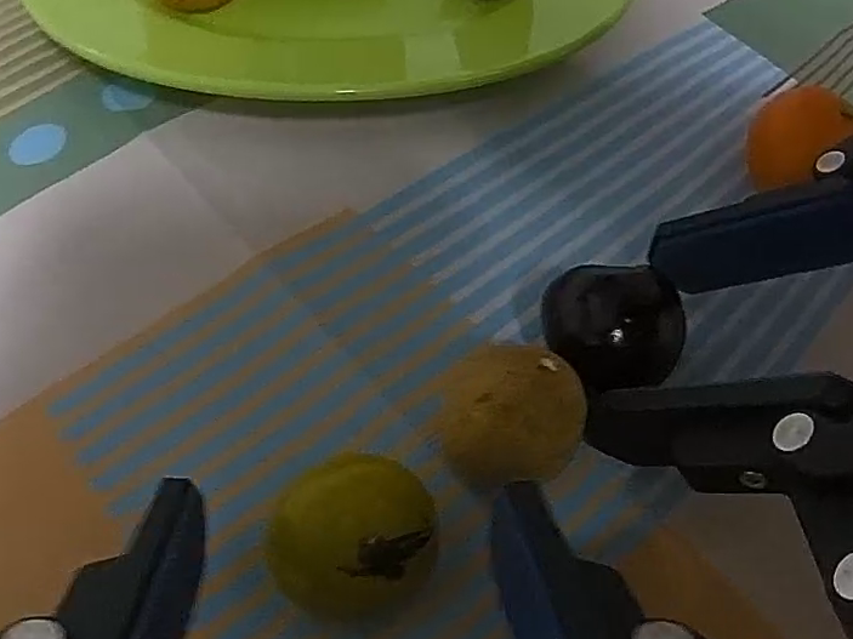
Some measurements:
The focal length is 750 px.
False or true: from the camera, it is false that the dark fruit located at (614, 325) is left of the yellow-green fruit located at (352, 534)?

true

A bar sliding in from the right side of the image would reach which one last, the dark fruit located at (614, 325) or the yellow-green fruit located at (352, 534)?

the yellow-green fruit

